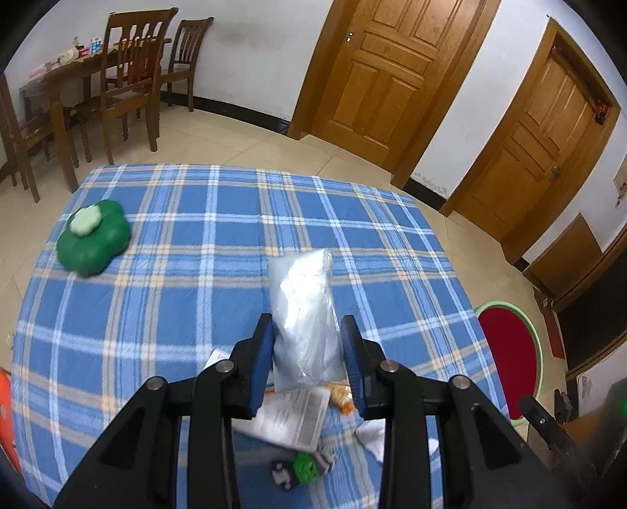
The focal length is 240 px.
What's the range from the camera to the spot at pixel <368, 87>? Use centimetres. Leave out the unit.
144.1

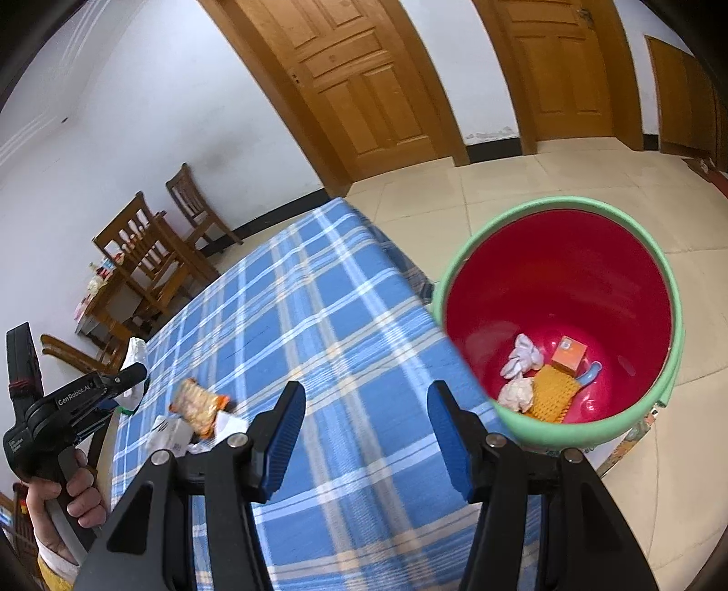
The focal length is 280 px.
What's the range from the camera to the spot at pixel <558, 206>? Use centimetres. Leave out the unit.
22.9

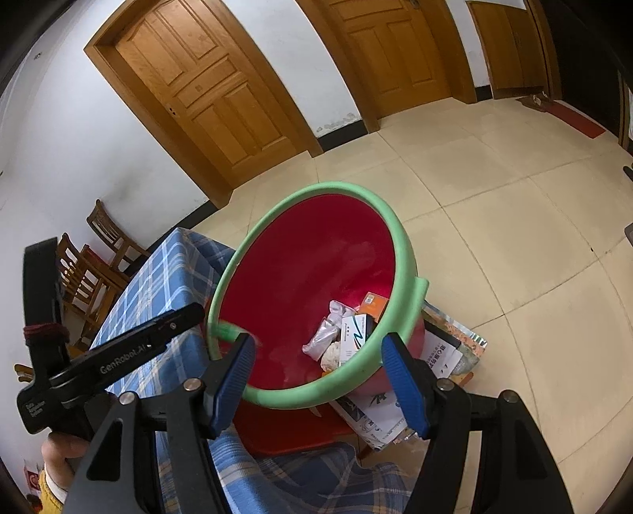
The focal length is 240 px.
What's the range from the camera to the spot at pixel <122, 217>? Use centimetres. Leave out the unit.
176.1

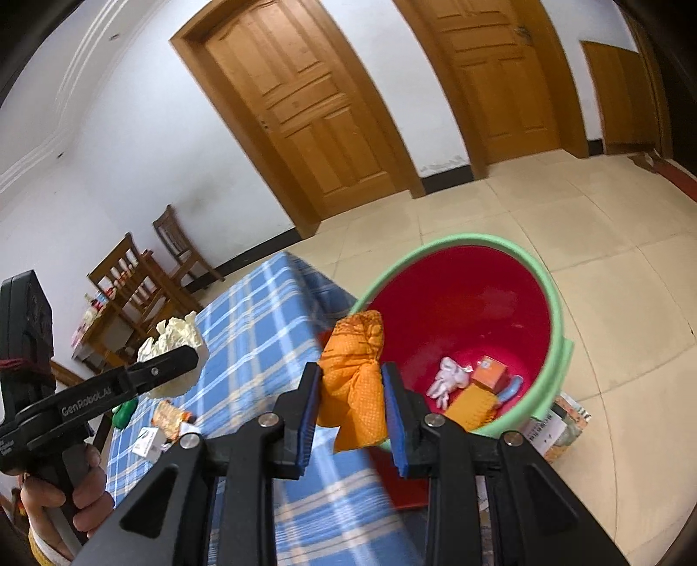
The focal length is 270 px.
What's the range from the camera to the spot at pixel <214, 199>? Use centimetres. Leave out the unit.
186.3

